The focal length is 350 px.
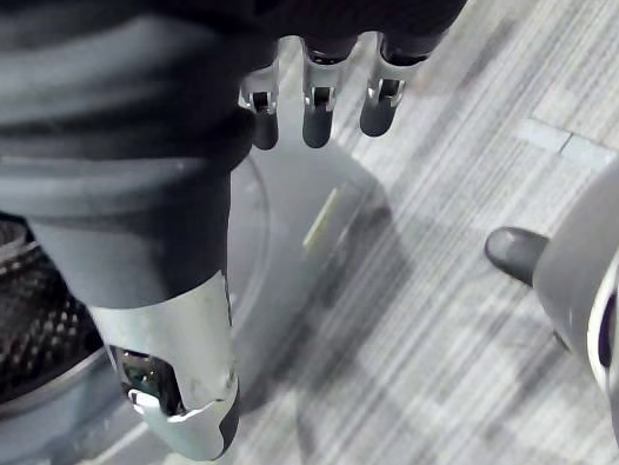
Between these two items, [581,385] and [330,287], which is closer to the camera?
[581,385]

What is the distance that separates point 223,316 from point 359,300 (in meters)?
0.572

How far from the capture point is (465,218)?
1.844 ft

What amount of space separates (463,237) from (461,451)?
31.0 centimetres

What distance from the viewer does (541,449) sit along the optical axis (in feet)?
1.636

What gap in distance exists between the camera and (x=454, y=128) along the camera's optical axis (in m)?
0.579

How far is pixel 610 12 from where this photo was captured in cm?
50.7

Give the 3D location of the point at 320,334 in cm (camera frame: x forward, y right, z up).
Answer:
(64.4, 1.9, -18.4)

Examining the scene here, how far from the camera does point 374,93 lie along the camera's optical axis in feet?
0.487

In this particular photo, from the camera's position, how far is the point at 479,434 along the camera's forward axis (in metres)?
0.529

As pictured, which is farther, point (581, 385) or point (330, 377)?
point (330, 377)

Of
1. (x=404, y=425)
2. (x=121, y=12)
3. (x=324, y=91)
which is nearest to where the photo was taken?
(x=121, y=12)

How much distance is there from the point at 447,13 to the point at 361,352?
590 mm

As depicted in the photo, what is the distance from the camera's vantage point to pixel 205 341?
0.202 ft

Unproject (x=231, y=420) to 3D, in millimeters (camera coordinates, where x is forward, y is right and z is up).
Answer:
(72, -16, -38)

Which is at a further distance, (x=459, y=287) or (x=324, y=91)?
(x=459, y=287)

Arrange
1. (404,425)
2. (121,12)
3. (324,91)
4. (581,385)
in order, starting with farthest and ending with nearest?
(404,425), (581,385), (324,91), (121,12)

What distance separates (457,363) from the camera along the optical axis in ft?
1.803

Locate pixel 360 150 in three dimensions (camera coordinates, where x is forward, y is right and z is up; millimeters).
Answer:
(644, 91, 149)

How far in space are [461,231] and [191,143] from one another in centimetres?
57.1

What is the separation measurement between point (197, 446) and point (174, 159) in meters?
0.055

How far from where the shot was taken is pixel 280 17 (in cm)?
5.3

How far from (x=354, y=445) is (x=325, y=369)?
0.125 meters
